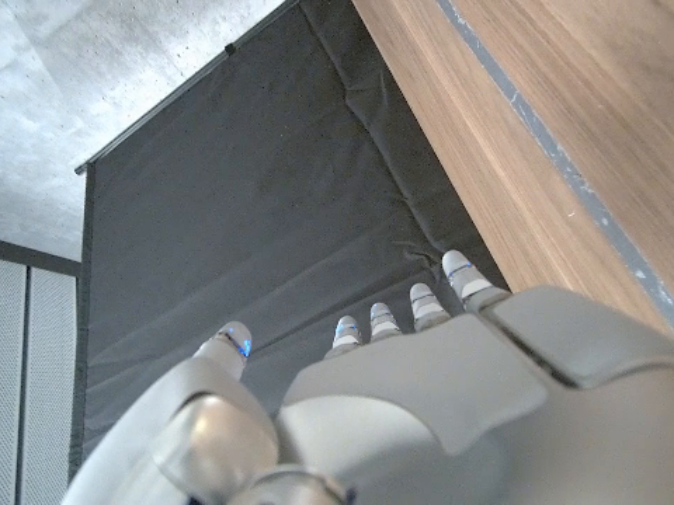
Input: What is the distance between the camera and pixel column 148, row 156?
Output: approx. 88.1 centimeters
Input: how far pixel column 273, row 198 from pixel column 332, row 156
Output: approx. 15.1 centimeters
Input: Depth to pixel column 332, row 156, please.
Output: approx. 66.0 centimeters
